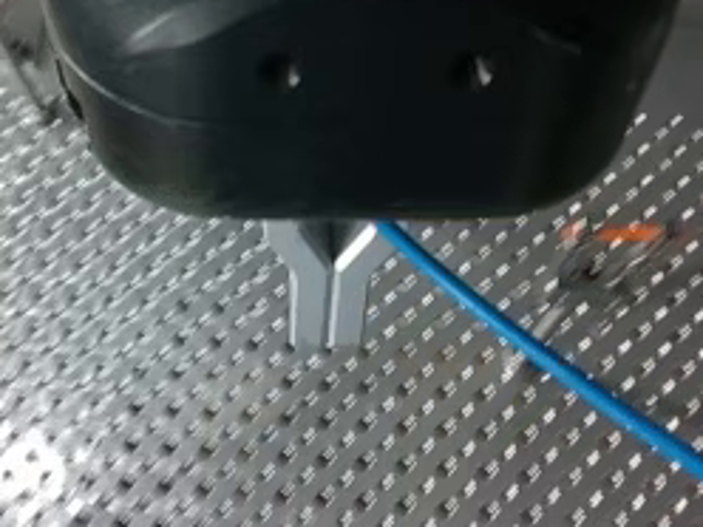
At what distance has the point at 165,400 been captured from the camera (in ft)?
1.454

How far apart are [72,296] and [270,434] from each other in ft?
0.442

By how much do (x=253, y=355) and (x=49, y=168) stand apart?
0.553 feet

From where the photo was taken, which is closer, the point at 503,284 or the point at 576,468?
the point at 576,468

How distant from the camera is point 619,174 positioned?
50.4 centimetres

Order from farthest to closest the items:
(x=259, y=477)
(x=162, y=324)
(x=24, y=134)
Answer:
(x=24, y=134) > (x=162, y=324) > (x=259, y=477)

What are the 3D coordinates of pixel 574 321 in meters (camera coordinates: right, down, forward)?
(0.116, 0.031, 0.468)

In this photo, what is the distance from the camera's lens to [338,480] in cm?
43.2

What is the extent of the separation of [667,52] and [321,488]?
1.076 feet

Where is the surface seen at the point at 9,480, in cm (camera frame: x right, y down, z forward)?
(-17.4, 11.1, 42.4)

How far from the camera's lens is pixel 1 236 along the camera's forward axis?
476 millimetres

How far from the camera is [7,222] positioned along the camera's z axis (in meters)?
0.479

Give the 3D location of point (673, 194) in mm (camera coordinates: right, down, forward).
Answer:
(176, -38, 499)

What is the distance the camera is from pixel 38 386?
44.3 cm

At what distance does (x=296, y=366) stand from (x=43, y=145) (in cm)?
20.3

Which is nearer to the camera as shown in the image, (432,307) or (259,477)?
(259,477)

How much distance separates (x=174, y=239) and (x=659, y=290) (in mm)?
262

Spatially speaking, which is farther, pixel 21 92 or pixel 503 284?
pixel 21 92

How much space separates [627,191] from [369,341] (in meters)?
0.168

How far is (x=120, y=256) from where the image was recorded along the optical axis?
1.553 ft

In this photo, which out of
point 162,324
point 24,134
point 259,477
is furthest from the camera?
point 24,134

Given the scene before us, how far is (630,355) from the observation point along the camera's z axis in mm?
462

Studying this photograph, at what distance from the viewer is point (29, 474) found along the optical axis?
1.397 ft
